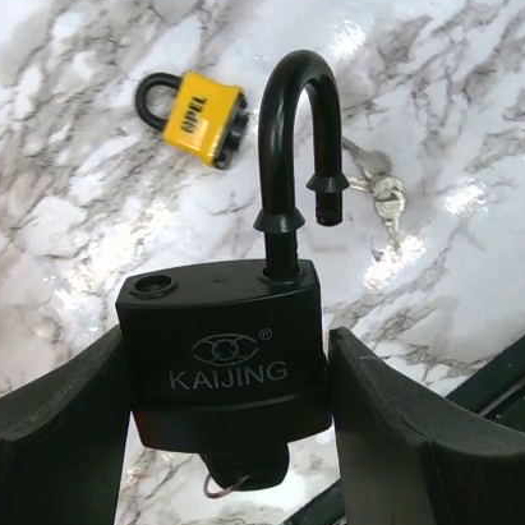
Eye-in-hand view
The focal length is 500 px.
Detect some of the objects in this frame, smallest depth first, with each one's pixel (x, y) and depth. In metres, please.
- yellow padlock: [208, 118], 0.289 m
- silver key: [387, 192], 0.325 m

